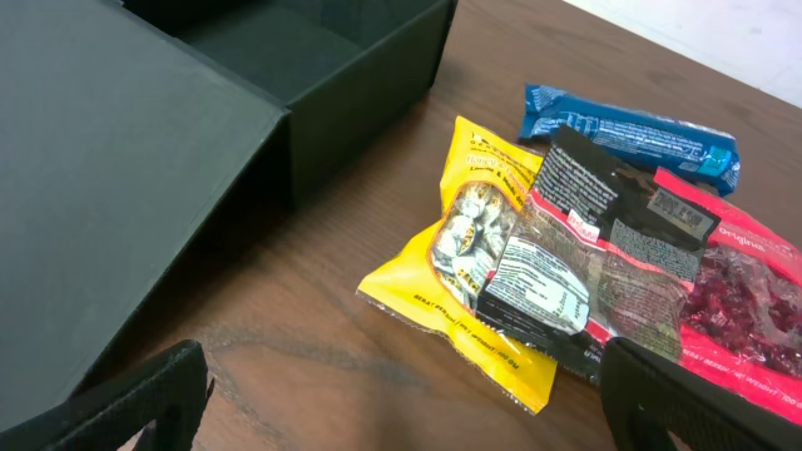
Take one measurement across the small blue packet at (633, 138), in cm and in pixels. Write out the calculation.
True size ≈ 16.9 cm
Endpoints: (527, 108), (739, 168)
Size in the image = √((739 - 527)² + (168 - 108)²) = 220 px
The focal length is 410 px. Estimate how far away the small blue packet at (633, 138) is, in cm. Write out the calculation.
Distance from the camera = focal length · true size / size in the image = 410 · 16.9 / 220 = 31.5 cm
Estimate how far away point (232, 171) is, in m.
0.184
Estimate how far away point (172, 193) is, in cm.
18.3
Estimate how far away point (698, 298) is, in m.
0.229
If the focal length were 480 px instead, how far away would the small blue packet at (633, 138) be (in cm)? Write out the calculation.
Distance from the camera = focal length · true size / size in the image = 480 · 16.9 / 220 = 36.9 cm
